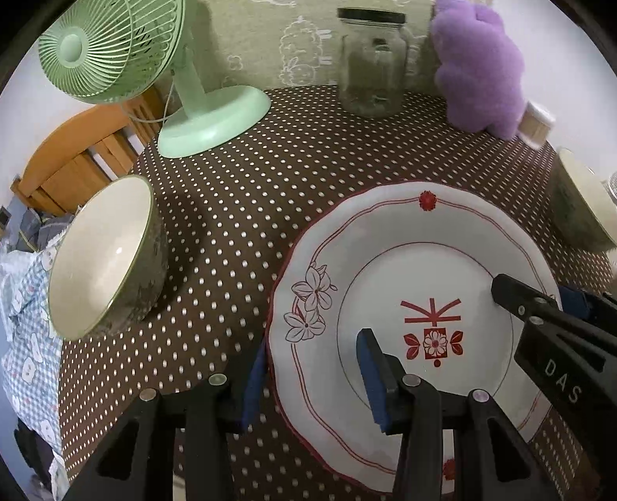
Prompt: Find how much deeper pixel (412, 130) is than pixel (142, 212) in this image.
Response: Estimated 95 mm.

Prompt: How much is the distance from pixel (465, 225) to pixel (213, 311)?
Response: Looks like 180 mm.

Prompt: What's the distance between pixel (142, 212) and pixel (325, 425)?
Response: approx 175 mm

